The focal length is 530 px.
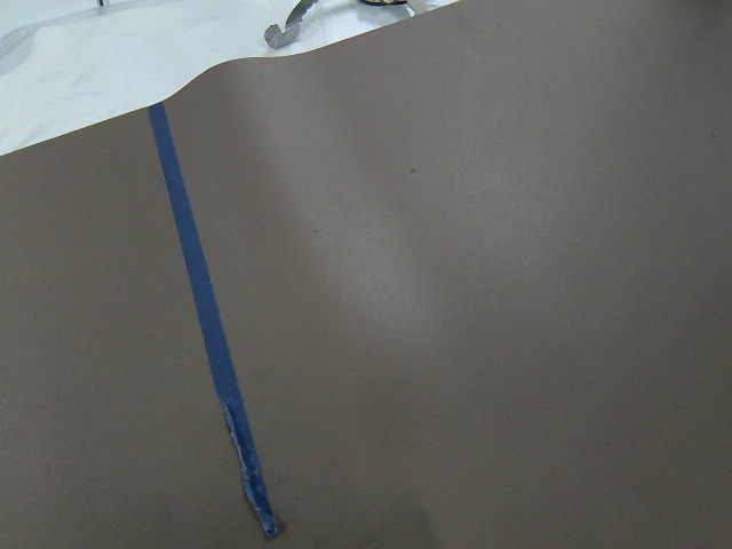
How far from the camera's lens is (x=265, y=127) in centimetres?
30.8

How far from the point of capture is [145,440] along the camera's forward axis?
227 millimetres

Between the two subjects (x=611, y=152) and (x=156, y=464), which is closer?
(x=156, y=464)

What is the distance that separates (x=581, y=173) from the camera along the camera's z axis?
272 millimetres

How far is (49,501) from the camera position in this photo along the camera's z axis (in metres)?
0.219

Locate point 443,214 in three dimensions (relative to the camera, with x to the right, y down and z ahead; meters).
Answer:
(0.039, -0.032, 0.268)

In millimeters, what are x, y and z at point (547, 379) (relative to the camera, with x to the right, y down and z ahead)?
(76, 43, 223)

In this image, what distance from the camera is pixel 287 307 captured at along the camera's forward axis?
25.1cm

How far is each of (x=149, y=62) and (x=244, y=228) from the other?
0.326 meters

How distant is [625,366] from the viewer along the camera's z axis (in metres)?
0.222

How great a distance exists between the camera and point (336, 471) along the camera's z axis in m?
0.213

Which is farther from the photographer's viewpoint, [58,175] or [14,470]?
[58,175]

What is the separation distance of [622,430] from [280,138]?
0.225 m

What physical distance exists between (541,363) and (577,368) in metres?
0.014

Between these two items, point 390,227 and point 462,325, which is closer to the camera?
point 462,325

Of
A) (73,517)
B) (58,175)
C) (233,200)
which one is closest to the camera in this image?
(73,517)

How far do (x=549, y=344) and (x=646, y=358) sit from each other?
0.039m

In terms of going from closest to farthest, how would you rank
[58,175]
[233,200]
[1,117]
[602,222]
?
[602,222] → [233,200] → [58,175] → [1,117]

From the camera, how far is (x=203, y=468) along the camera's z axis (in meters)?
0.219

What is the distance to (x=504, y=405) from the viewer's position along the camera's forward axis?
21.9cm

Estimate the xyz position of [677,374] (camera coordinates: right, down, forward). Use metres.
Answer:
(0.128, 0.040, 0.218)

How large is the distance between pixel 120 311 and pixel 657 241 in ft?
0.846

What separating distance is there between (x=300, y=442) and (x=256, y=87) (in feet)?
0.703
